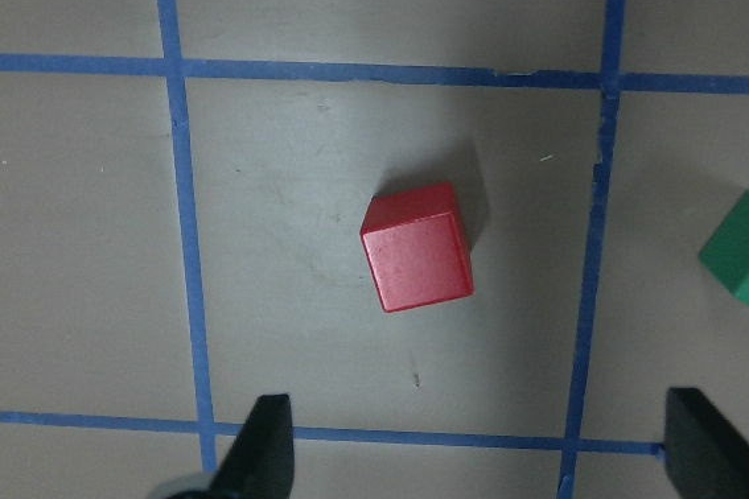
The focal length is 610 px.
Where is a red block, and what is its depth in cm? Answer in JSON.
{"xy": [412, 229], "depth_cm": 30.6}
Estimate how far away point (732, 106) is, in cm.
33.2
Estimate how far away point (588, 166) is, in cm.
34.5
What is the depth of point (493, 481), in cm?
41.3
